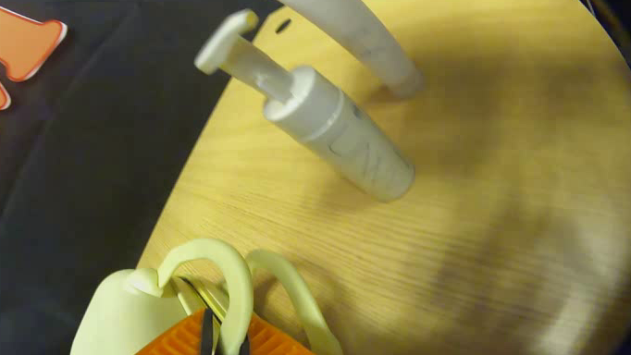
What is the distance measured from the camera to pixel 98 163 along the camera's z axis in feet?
1.561

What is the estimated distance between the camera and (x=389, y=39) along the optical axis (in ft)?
0.811

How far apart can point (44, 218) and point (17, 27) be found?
0.474m

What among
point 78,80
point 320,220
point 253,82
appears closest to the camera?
point 253,82

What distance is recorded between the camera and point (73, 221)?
437mm

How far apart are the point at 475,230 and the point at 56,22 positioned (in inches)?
30.17

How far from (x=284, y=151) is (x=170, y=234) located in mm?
308

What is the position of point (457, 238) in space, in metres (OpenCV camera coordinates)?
(0.110, 0.047, 0.200)

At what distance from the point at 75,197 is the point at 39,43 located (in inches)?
15.14

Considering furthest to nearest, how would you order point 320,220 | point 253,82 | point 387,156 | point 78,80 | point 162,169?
point 162,169 > point 78,80 > point 320,220 > point 387,156 > point 253,82

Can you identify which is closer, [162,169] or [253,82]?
[253,82]

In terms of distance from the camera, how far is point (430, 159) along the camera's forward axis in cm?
24.9

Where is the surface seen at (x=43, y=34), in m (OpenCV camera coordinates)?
(-0.501, -0.355, 0.335)

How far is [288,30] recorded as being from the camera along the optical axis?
612 mm

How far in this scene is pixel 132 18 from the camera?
1.522 ft

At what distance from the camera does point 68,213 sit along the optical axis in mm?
426

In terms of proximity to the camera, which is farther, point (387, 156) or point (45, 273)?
point (45, 273)

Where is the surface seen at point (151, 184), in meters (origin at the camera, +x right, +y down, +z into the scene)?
(-0.357, 0.015, 0.576)

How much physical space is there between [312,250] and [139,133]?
493mm

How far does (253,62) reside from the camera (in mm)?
151

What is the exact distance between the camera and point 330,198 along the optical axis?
305 millimetres

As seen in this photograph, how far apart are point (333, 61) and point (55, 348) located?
35.29 inches

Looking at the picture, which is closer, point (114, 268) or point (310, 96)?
point (310, 96)
